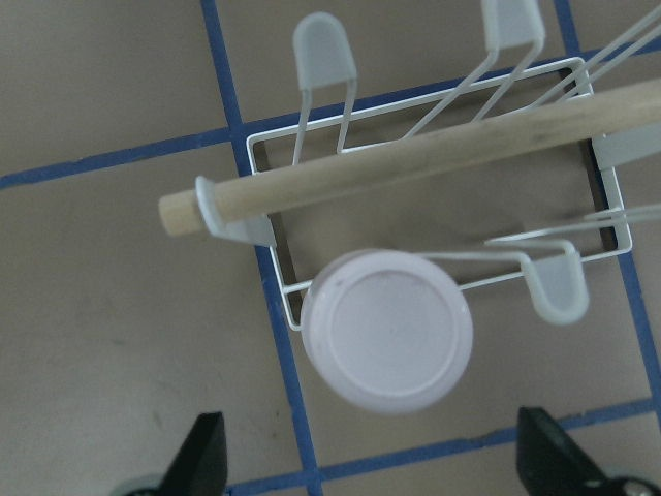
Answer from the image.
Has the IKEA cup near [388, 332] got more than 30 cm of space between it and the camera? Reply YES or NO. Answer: NO
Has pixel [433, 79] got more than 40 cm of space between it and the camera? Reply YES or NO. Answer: NO
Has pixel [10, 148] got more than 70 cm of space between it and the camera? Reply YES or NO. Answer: NO
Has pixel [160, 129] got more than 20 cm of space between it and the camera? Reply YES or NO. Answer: YES
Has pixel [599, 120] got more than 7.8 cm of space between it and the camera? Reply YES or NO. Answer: YES
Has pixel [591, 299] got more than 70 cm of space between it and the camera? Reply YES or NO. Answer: NO
